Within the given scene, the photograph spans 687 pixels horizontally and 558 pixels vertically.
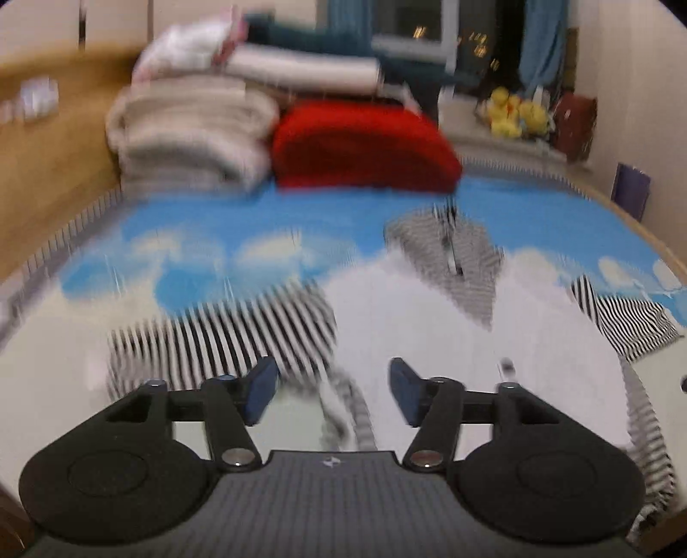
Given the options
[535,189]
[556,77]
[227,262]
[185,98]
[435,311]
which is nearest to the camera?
[435,311]

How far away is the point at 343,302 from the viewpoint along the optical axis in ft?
1.670

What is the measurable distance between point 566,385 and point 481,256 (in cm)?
31.9

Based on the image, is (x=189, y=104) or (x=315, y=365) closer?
(x=315, y=365)

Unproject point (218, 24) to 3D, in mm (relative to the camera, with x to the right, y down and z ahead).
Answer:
(-368, -828, 695)

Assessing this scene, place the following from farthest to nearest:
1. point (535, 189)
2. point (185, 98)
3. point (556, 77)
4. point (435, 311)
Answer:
point (556, 77), point (535, 189), point (185, 98), point (435, 311)

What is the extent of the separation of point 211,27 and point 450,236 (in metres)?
0.958

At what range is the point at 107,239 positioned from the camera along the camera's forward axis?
26.84 inches

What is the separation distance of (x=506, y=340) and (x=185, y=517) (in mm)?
484

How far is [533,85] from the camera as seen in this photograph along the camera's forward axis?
1.360m

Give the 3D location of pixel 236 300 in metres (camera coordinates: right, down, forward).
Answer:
(-0.165, 0.023, 0.514)

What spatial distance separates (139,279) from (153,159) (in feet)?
1.659

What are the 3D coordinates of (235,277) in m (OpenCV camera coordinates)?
(-0.186, -0.017, 0.568)

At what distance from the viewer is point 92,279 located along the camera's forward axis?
54.6 cm

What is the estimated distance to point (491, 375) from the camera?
0.379 m

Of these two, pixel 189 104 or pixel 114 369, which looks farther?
pixel 189 104

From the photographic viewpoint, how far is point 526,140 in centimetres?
125.7

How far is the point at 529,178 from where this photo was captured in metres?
1.181

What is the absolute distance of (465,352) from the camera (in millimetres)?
416

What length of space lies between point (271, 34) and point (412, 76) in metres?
0.486

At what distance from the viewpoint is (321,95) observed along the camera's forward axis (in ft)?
2.721

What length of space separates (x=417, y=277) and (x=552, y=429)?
516 mm

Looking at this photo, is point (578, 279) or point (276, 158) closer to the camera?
point (578, 279)
